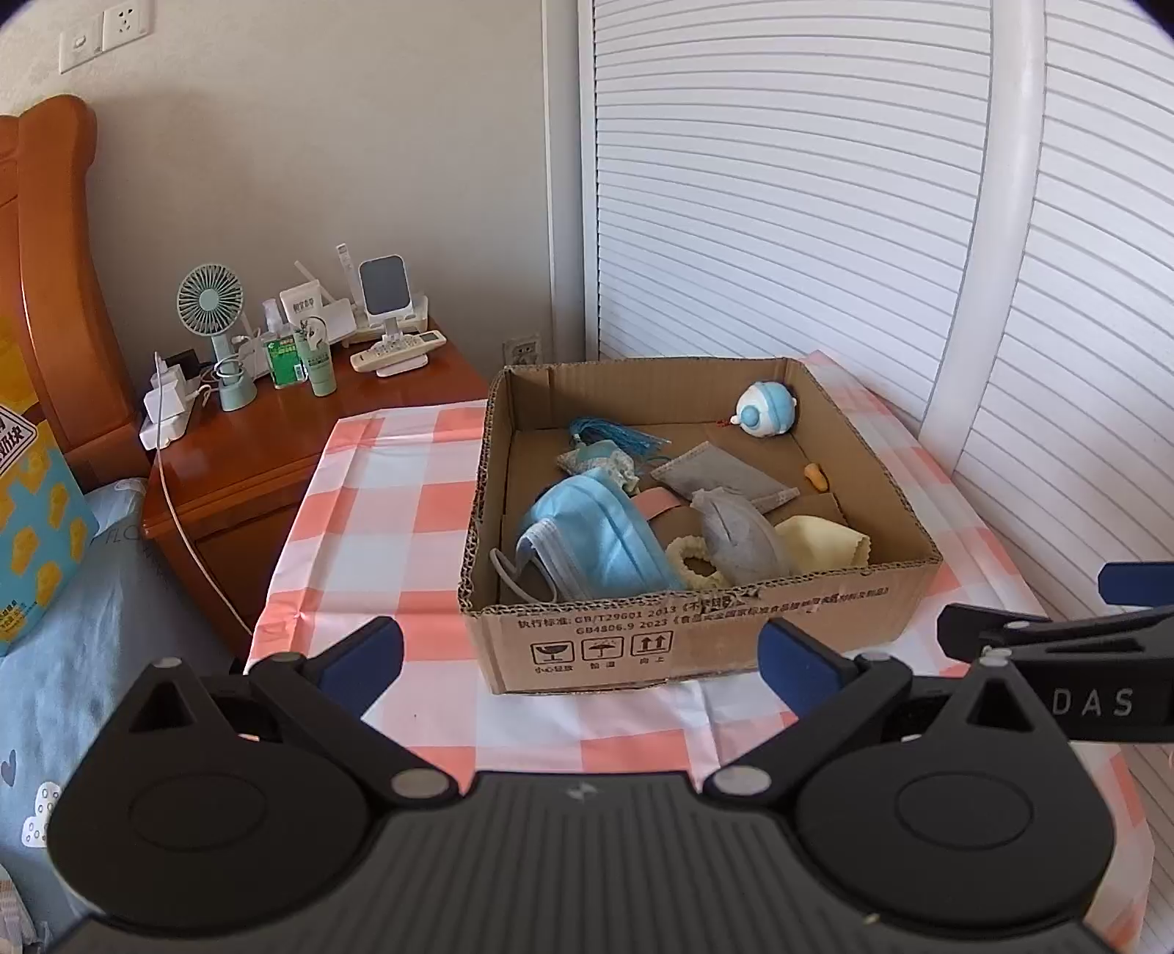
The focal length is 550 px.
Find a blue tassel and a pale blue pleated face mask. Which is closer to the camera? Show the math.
Blue tassel: pixel (585, 428), depth ≈ 44.7 cm
Pale blue pleated face mask: pixel (593, 548), depth ≈ 28.0 cm
Depths: 28.0 < 44.7
Answer: pale blue pleated face mask
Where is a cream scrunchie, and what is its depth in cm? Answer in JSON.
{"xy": [687, 548], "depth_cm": 33.2}
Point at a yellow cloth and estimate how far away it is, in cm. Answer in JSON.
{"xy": [817, 544], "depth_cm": 31.9}
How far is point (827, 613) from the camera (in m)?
0.26
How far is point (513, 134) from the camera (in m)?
0.83
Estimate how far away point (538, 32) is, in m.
0.72
